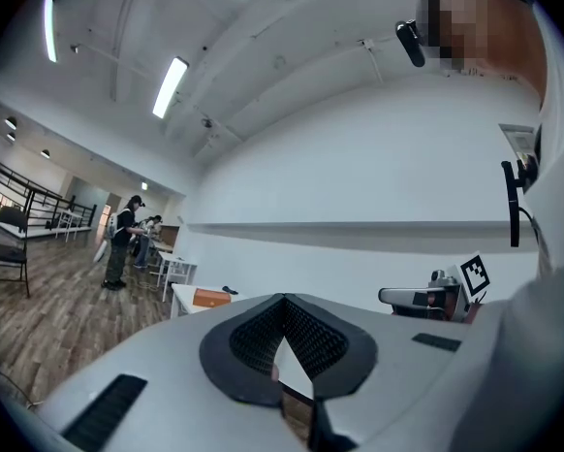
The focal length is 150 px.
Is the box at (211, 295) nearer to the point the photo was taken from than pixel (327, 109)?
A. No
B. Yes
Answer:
B
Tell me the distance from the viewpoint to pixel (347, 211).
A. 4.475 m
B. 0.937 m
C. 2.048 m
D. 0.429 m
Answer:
B
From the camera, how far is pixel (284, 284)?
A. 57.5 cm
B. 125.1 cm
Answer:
B
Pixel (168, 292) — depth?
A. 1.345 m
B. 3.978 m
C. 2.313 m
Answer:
C
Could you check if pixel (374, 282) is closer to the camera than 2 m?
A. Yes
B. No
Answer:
A
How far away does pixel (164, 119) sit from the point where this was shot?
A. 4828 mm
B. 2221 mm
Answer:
B
